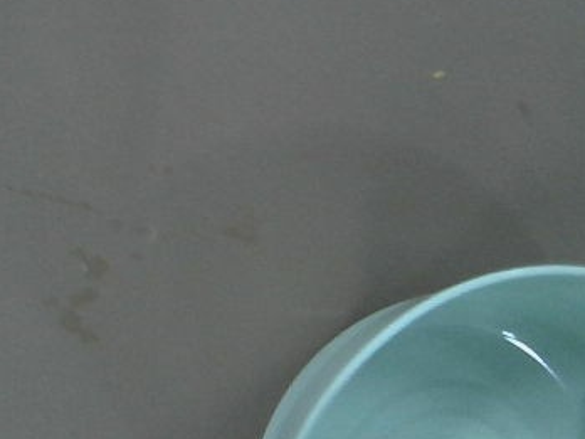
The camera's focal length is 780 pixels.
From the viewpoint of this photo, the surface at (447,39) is 25 centimeters away.
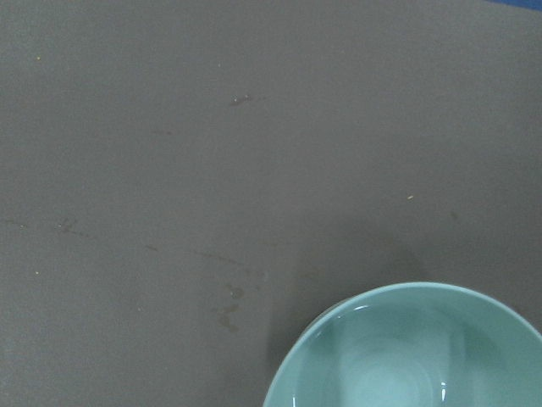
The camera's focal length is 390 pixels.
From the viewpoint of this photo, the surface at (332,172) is 19 centimeters away.
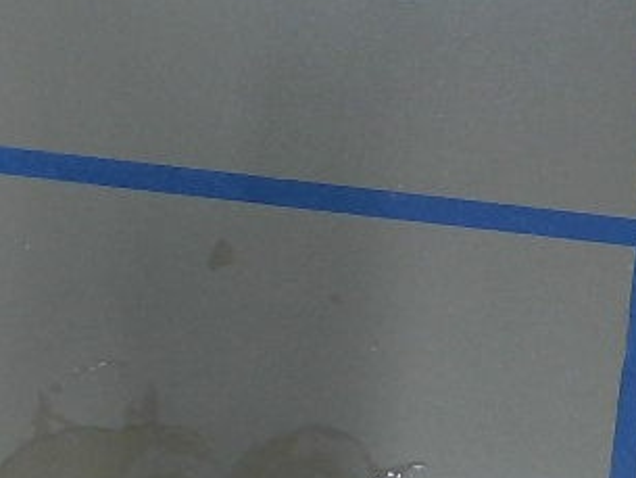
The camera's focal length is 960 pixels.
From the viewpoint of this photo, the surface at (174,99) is 36 centimeters away.
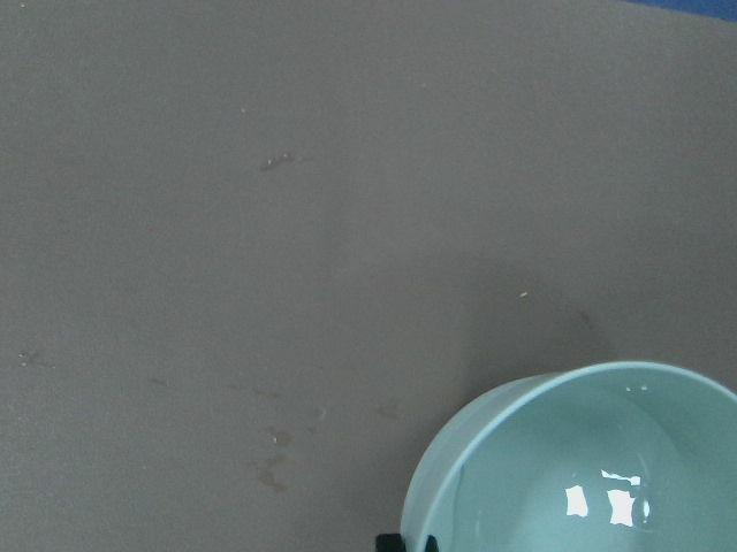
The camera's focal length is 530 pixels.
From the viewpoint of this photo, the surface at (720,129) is 19 centimeters away.
